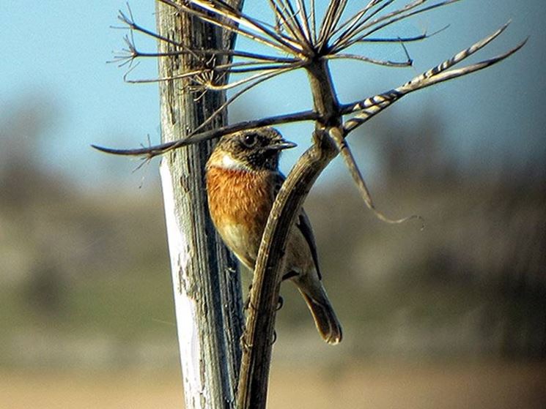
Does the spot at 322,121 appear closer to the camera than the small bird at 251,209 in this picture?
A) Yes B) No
A)
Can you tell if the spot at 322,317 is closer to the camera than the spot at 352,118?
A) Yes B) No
B)
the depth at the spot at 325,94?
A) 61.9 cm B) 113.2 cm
A)
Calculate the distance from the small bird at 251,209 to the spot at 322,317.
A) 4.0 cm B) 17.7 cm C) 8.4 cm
C)
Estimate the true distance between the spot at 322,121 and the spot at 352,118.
1.3 cm
